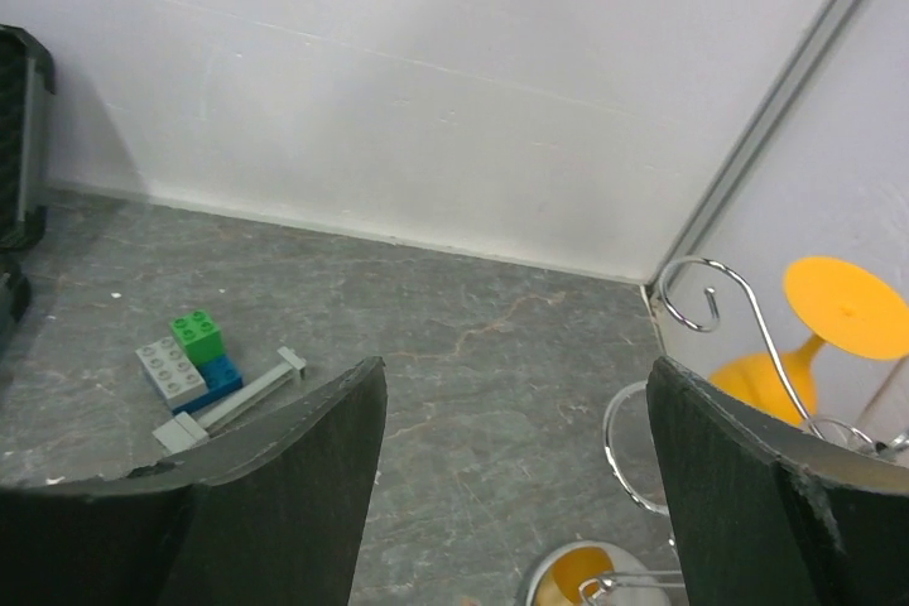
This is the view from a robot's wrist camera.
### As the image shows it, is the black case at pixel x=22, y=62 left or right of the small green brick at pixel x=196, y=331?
left

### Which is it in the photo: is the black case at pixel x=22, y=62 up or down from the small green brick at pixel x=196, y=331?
up

